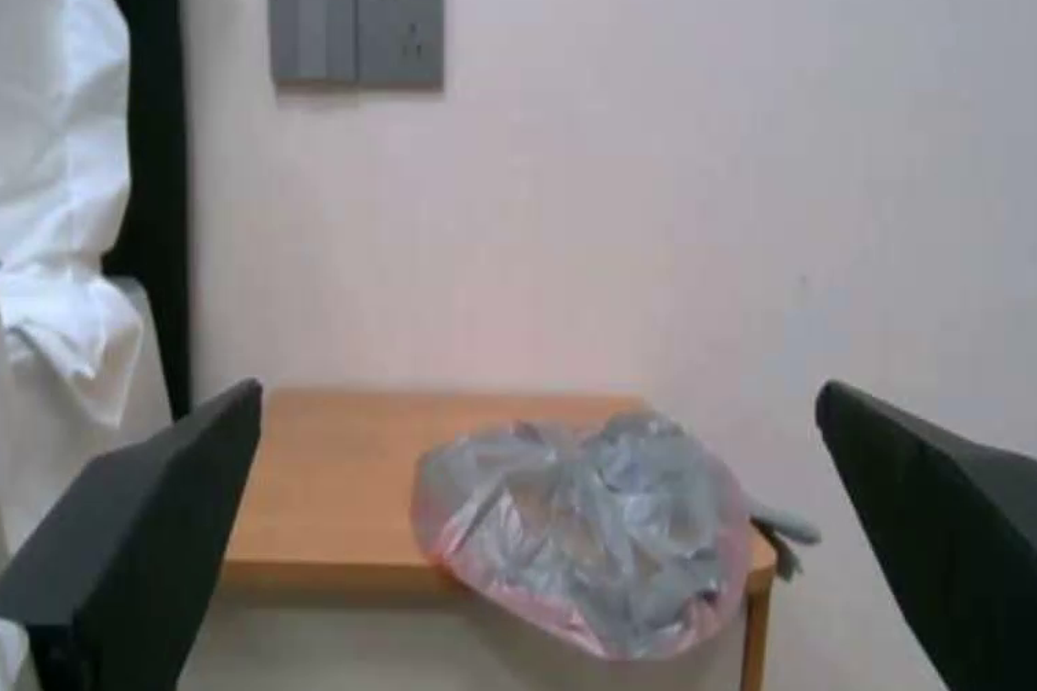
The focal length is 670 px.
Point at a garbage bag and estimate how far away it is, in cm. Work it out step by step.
Location: (607, 535)
Edge pixels: (428, 555), (749, 525)
Size in the image = √((749 − 428)² + (555 − 525)²) = 322 px
Actual size ≈ 20.7 cm
Distance = focal length × actual size ÷ size in the image = 670 × 20.7 ÷ 322 = 43.1 cm
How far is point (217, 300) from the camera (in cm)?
71.7
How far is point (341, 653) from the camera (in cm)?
42.1
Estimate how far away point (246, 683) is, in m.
0.42
